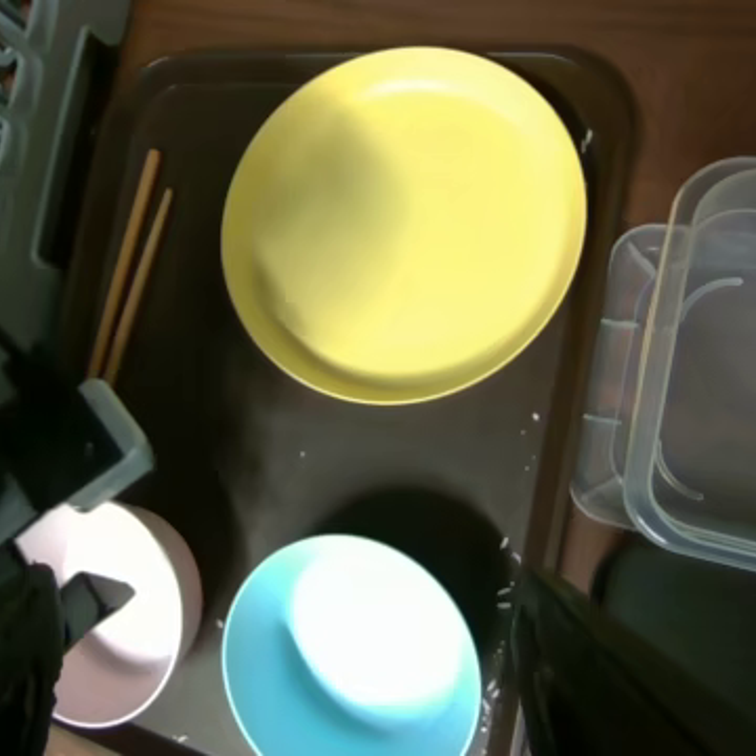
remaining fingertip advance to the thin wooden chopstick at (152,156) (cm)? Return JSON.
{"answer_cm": 37}
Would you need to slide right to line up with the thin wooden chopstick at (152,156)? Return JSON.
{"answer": false}
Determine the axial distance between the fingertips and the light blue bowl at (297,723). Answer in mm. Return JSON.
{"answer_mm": 160}
